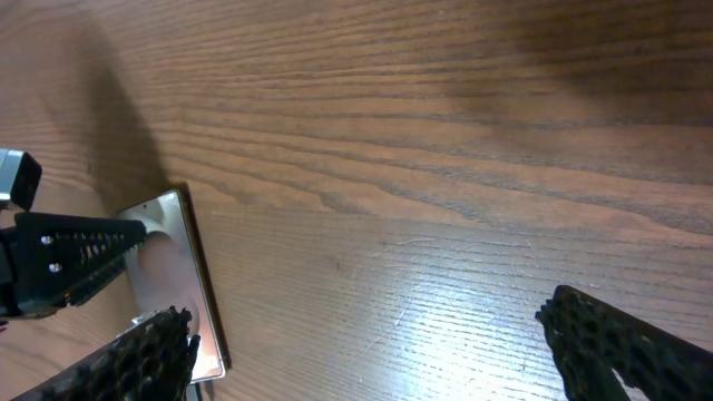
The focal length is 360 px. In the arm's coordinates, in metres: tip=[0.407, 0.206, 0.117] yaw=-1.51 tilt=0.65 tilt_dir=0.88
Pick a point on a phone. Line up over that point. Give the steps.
Phone: pixel (167, 273)
Going straight down, the gripper lands at: (461, 260)
Error right in the image ≈ -0.255 m
Error up in the image ≈ -0.035 m
Image right, in the arm's axes = (cos(yaw), sin(yaw)) = (cos(-1.51), sin(-1.51)) = (0.061, -0.998)
Image up, in the arm's axes = (-sin(yaw), cos(yaw)) = (0.998, 0.061)
Move = error right × image right + error up × image up = -0.255 × (0.061, -0.998) + (-0.035) × (0.998, 0.061) = (-0.050, 0.252) m
New position = tip + move = (0.407, 0.206) + (-0.050, 0.252) = (0.357, 0.458) m
Length of the move = √((-0.050)² + 0.252²) = 0.257 m
Lined up already (within 0.02 m)? 0.257 ≥ 0.02, so no
